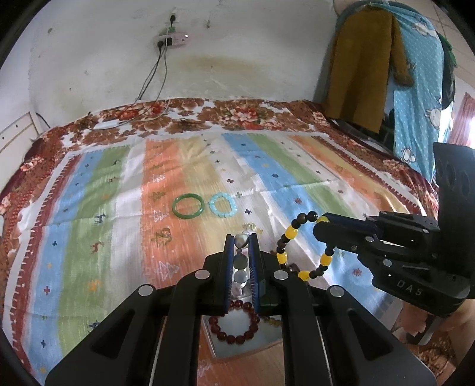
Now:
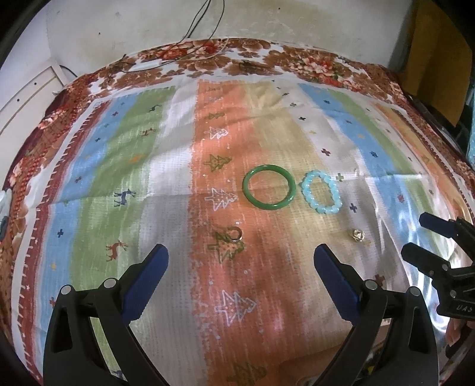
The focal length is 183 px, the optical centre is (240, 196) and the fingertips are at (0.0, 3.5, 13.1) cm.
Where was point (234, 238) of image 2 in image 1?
[166, 235]
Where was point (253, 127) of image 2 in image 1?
[181, 172]
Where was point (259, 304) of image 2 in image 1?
[181, 267]
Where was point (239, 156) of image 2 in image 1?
[170, 191]
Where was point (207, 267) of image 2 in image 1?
[150, 249]
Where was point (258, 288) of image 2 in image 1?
[180, 259]
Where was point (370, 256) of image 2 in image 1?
[262, 239]
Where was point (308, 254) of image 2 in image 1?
[211, 239]
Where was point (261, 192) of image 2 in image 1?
[183, 210]
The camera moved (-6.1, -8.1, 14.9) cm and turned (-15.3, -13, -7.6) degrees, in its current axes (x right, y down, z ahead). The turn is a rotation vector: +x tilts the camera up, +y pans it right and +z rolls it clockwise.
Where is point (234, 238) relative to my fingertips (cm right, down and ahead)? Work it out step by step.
Match in image 1: (166, 235)
Lens distortion: small
Corrected for the turn = (166, 235) rotated by (15.3, 13, 7.6) degrees = (211, 178)
Parallax in y = 178 - 238 = -60 px
Pixels from centre = 178 - 196 = -18 px
Depth = (focal length × move down - pixels from centre × move ahead) / parallax = (183 × (-8.1) - (-18) × 14.9) / (-60) = (-1482.3 - (-268.2)) / (-60) = -1214.1 / (-60) = 20.2 cm
Right of the camera ≈ -0.8 cm
Down from the camera ≈ 4.8 cm
Offset = (right, down, depth) - fingertips = (-0.8, 4.8, 20.2) - (0.0, 3.5, 13.1) = (-0.8, 1.3, 7.1) cm
Would the fingertips close on that exact spot? no
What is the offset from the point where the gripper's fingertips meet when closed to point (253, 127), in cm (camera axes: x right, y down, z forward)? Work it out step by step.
Match in image 1: (181, 172)
Lens distortion: too large to triangulate
Depth ≈ 33.2 cm
Right of the camera ≈ 2.5 cm
Down from the camera ≈ -13.1 cm
Offset = (right, down, depth) - fingertips = (2.5, -13.1, 33.2) - (0.0, 3.5, 13.1) = (2.5, -16.6, 20.1) cm
Would the fingertips close on that exact spot? no
